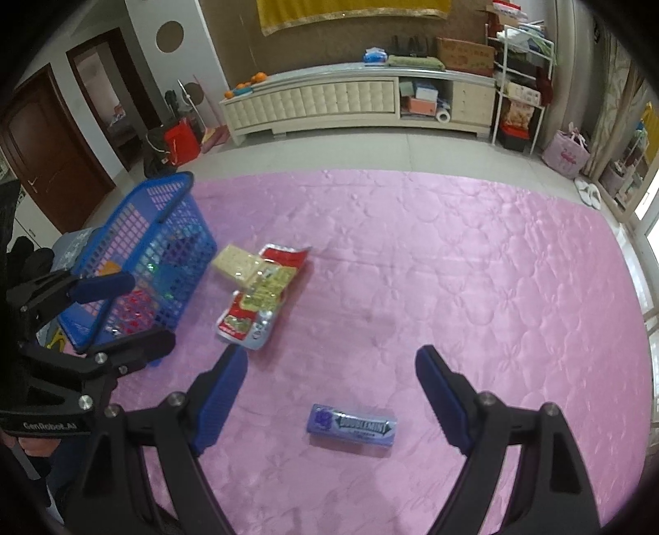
Operator: Less than 69 centimetres between the lens and the pink quilted cloth @ (453,255)? Yes or no?
Robot: Yes
Operator: Let me know the depth of the point at (401,309). Give it in cm.
Robot: Around 26.6 centimetres.
Operator: Which is the closer of the two, the point at (391,124) or the blue basket @ (124,231)?
Robot: The blue basket @ (124,231) is nearer the lens.
Operator: Taking 230 centimetres as the threshold, is the point at (158,165) beyond it from the camera? Yes or no?
Robot: No
Operator: Determine the additional camera distance of the point at (453,265) over the point at (489,325). Give it in cm.
Robot: By about 4.8 centimetres.
Operator: Camera-to-point at (376,211) range? Give it in cm.
Robot: 35.0 centimetres.
